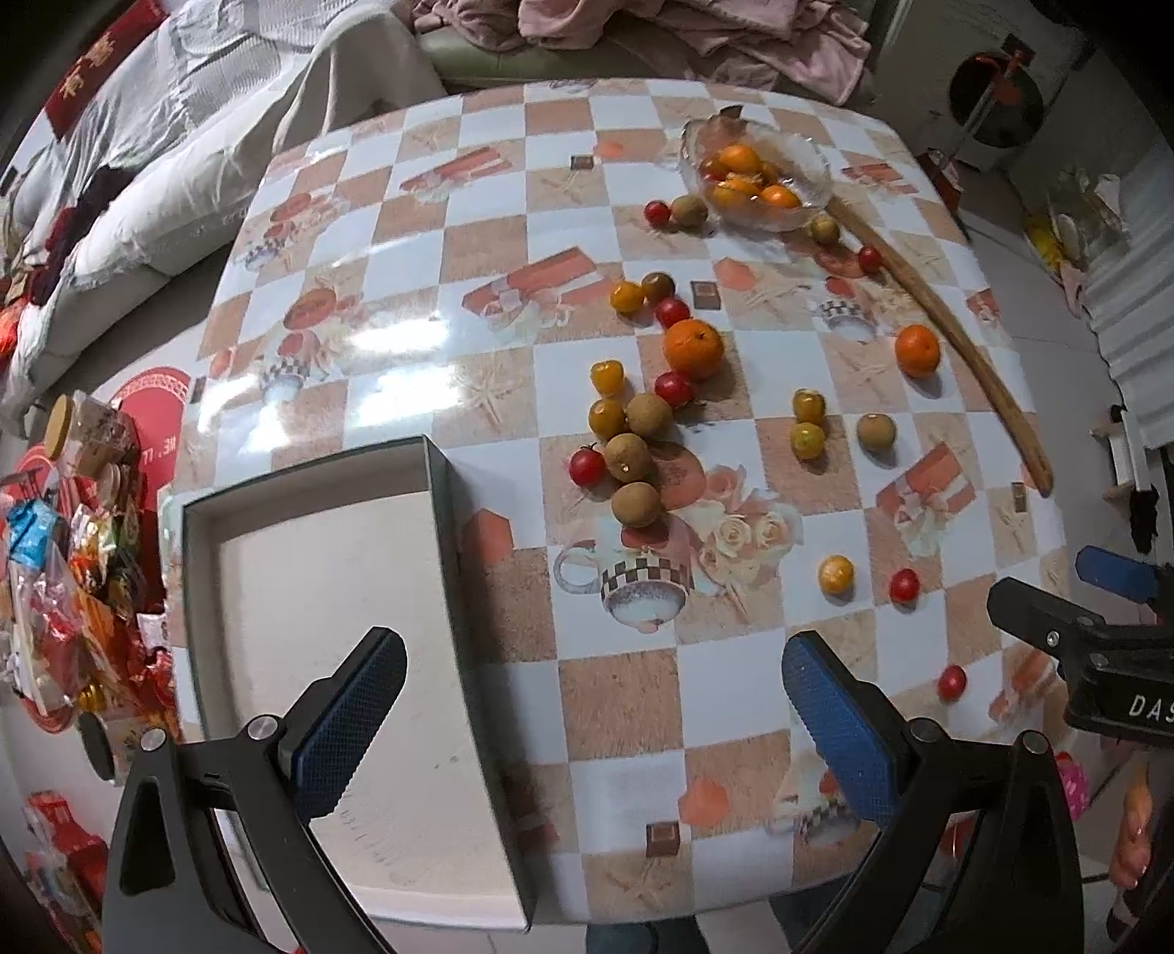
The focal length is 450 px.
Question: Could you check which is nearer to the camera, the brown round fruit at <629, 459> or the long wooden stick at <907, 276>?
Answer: The brown round fruit

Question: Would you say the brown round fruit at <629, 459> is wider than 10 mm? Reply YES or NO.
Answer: YES

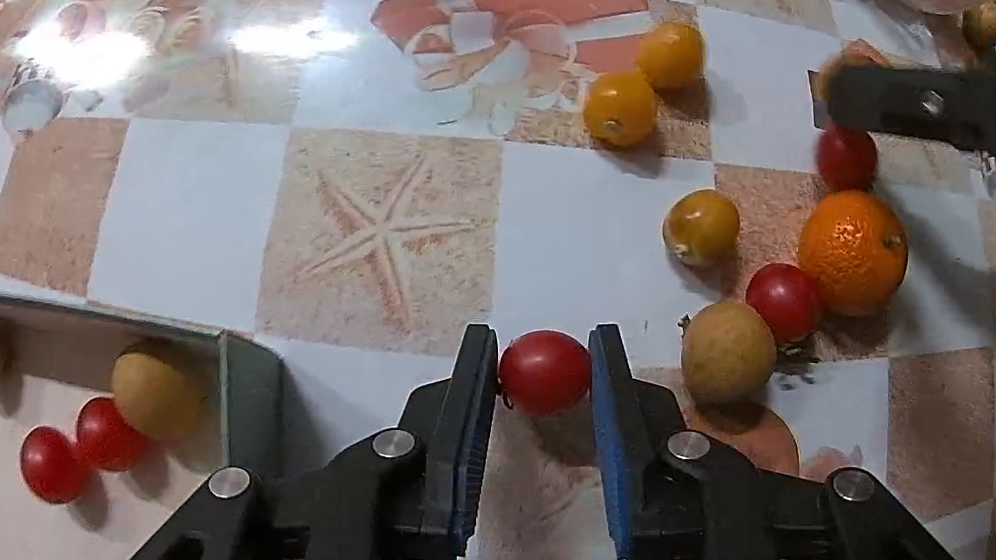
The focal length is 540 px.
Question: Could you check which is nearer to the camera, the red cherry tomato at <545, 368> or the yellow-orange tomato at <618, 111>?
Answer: The red cherry tomato

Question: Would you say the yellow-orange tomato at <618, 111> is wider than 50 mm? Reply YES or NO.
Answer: NO

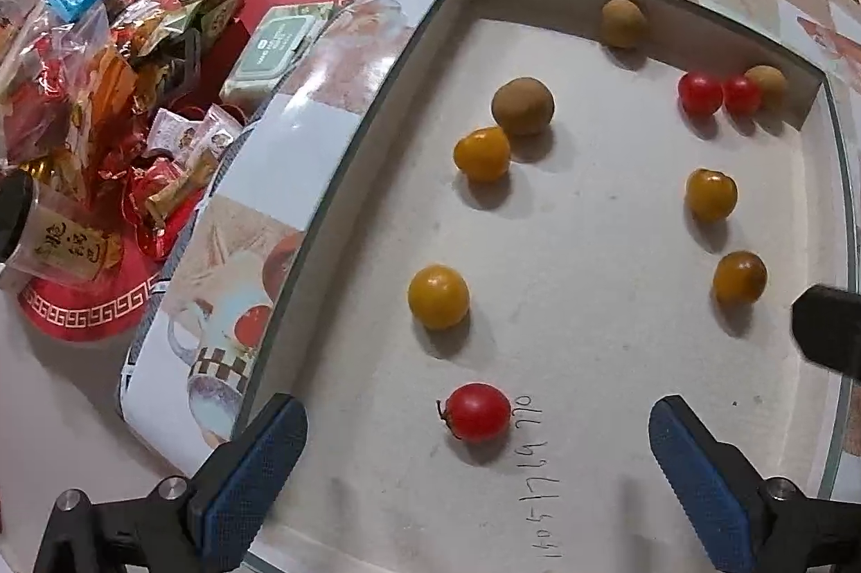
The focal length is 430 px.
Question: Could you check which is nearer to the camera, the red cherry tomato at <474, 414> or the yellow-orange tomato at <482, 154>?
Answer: The red cherry tomato

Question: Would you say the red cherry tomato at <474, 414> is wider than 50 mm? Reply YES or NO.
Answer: NO

